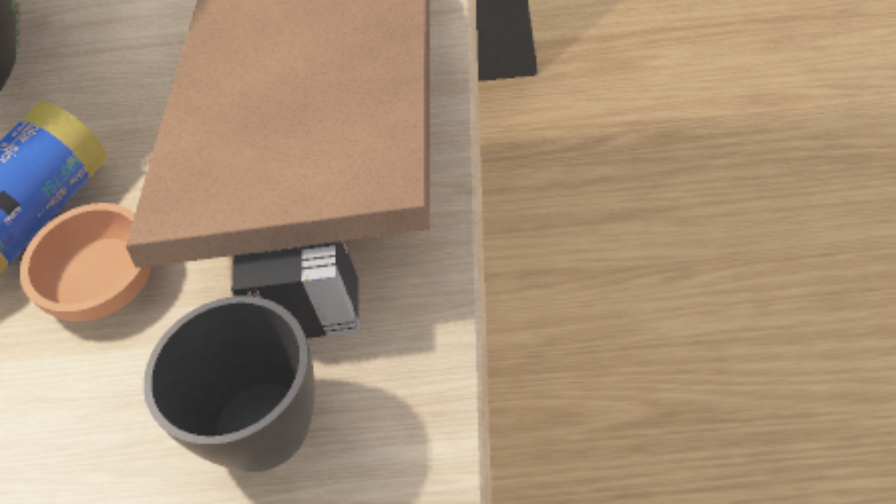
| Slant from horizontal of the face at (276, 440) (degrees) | 80 |
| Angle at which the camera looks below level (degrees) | 54 |
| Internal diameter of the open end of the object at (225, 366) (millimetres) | 64 |
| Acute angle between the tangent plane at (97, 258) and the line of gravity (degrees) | 90 |
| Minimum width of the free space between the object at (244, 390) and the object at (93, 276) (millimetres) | 66 |
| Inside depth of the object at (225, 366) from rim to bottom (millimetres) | 54 |
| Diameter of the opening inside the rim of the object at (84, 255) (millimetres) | 57 |
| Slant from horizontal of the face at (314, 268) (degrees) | 1 |
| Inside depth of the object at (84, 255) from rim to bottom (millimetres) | 18 |
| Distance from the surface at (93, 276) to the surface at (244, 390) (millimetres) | 113 |
